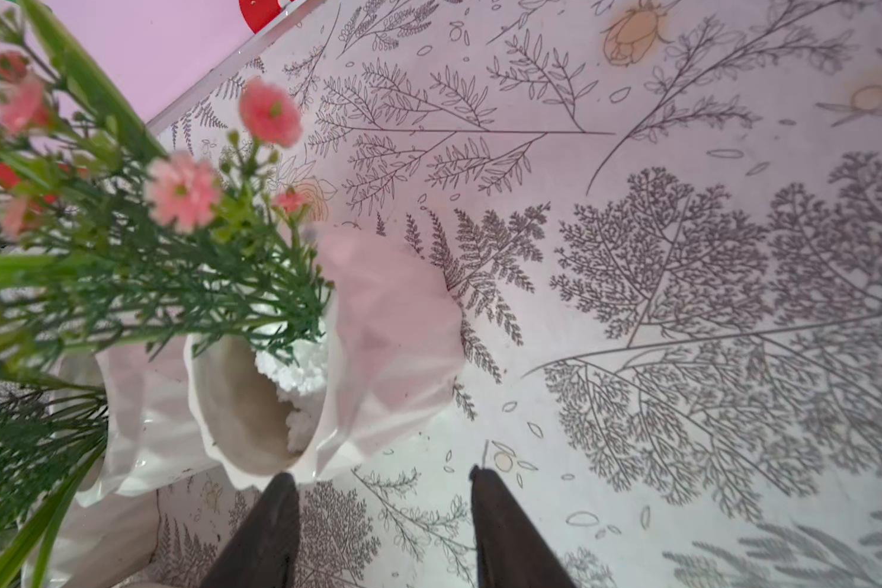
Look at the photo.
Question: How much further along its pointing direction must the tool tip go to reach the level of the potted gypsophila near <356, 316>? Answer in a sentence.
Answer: Along the gripper's pointing direction, the potted gypsophila near <356, 316> lies ahead of the fingertips by 0.041 m.

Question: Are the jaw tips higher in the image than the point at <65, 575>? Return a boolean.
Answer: True.

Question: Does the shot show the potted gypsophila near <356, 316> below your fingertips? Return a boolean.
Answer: False.

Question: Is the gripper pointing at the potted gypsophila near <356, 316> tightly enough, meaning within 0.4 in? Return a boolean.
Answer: False

